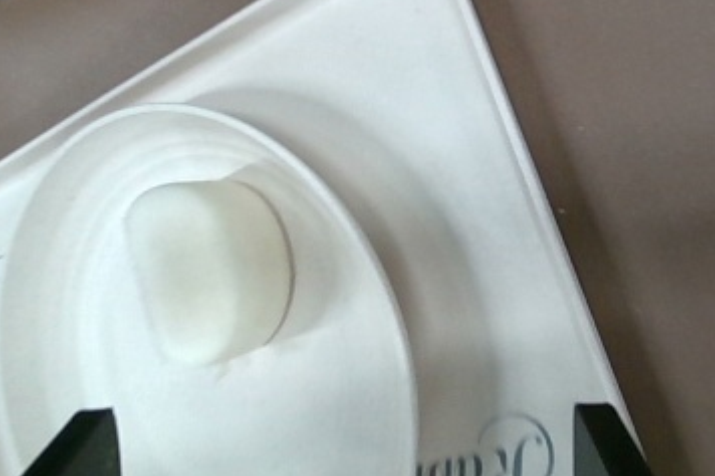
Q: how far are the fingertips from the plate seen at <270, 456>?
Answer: About 0.144 metres.
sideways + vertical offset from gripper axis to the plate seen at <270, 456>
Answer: Left: 0.036 metres; down: 0.074 metres.
